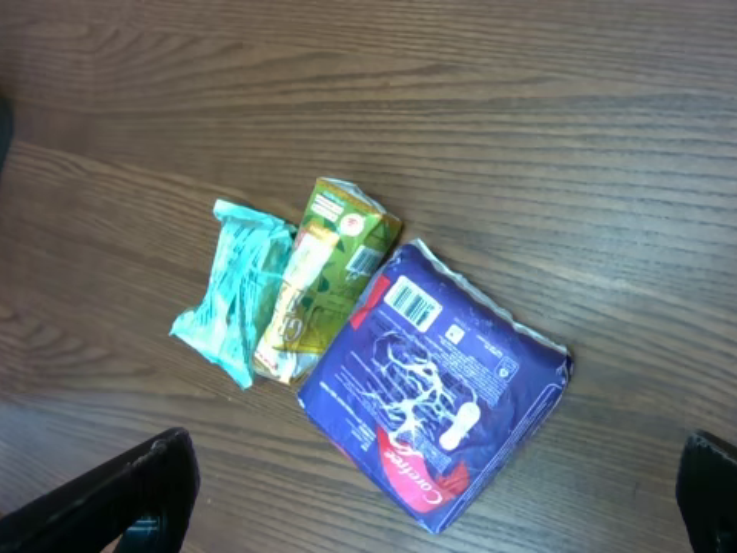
If the barcode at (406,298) were picked up and set down at the pale green packet at (218,327), it would have traveled across the image to the left.
The side of the image the purple packet at (436,383) must move toward to reach the pale green packet at (218,327) is the left.
Looking at the image, the barcode is positioned relative to the purple packet at (436,383) in this vertical direction: up.
